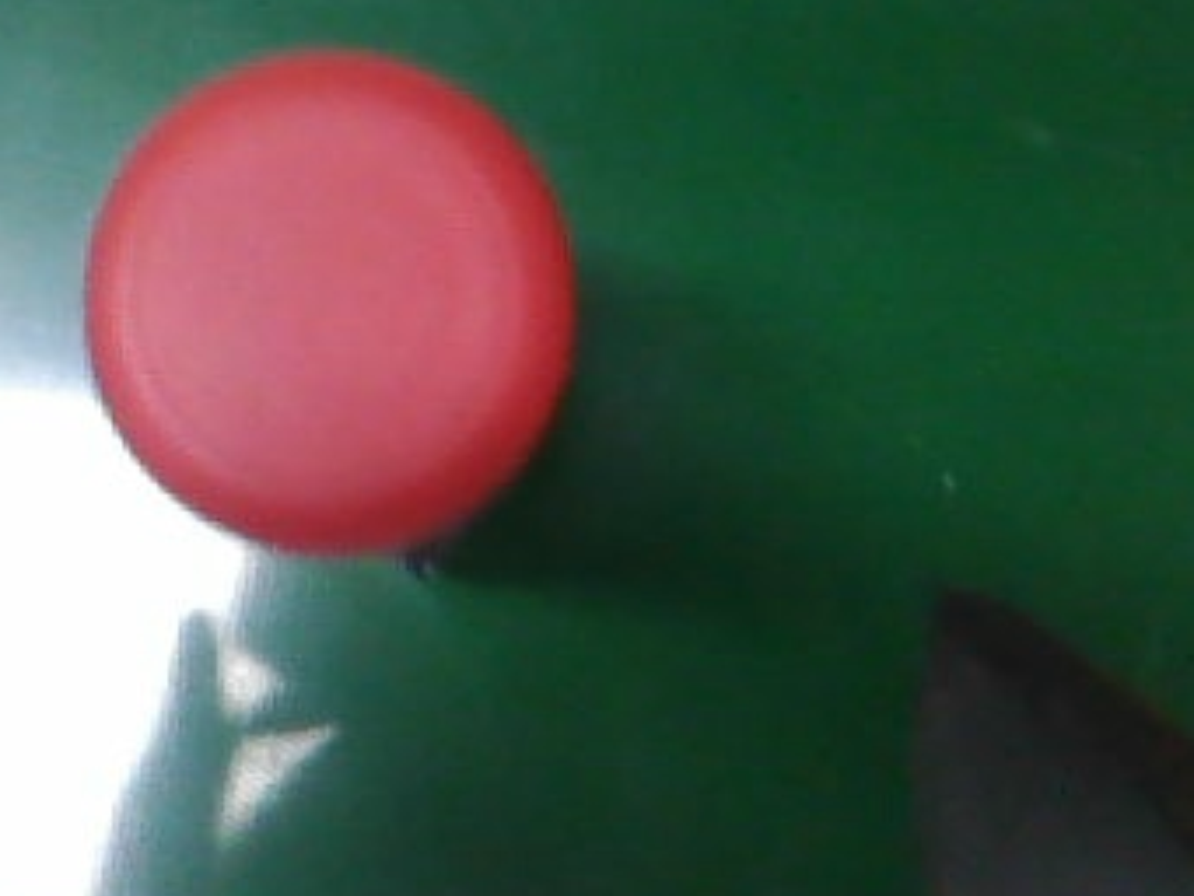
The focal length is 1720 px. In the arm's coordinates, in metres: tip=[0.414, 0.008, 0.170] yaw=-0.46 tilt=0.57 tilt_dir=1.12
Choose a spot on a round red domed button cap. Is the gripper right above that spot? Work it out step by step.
Round red domed button cap: at (327, 246)
Going straight down, the gripper lands at: (452, 712)
Gap right in the picture ≈ -0.007 m
Gap up in the picture ≈ 0.033 m
Picture right, in the arm's axes = (cos(yaw), sin(yaw)) = (cos(-0.46), sin(-0.46)) = (0.896, -0.444)
Picture up, in the arm's axes = (-sin(yaw), cos(yaw)) = (0.444, 0.896)
Move = gap right × picture right + gap up × picture up = -0.007 × (0.896, -0.444) + 0.033 × (0.444, 0.896) = (0.008, 0.033) m
New position = tip + move = (0.414, 0.008) + (0.008, 0.033) = (0.422, 0.041) m
Length of the move = √(0.008² + 0.033²) = 0.034 m
Lined up (within 0.02 m)? 0.034 ≥ 0.02, so no
